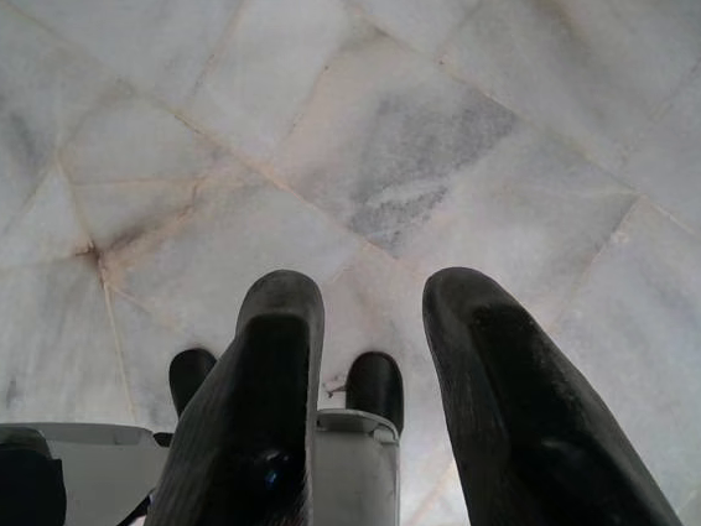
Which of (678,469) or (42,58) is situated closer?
(678,469)

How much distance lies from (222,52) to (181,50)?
0.192 ft

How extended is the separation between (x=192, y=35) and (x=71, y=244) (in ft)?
1.093

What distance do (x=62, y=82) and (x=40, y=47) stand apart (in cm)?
6.3

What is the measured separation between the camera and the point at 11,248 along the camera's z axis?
68.5 centimetres

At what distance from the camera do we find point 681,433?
0.614 metres

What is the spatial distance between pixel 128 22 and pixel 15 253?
357 millimetres

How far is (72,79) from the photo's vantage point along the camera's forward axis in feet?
2.310

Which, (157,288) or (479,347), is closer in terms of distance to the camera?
(479,347)

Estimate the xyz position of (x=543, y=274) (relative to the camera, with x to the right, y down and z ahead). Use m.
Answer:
(0.246, 0.014, 0.636)

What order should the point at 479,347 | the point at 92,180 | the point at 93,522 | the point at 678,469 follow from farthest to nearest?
the point at 92,180
the point at 678,469
the point at 93,522
the point at 479,347

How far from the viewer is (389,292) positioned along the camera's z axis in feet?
2.116

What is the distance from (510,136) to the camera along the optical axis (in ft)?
2.145

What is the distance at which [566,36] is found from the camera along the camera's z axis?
2.176 ft

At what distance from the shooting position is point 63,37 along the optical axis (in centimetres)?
71.2

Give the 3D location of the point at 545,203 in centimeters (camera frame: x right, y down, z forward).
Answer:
(25.2, -7.7, 64.4)

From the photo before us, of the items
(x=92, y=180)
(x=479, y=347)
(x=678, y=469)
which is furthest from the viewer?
(x=92, y=180)

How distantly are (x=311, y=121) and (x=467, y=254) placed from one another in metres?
0.271

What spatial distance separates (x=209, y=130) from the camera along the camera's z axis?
682 mm

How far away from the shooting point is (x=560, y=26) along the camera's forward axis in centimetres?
66.5

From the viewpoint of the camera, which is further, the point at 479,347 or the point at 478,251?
the point at 478,251

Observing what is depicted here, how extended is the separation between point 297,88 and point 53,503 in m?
0.547

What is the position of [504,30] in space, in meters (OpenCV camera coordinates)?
(0.207, -0.312, 0.669)
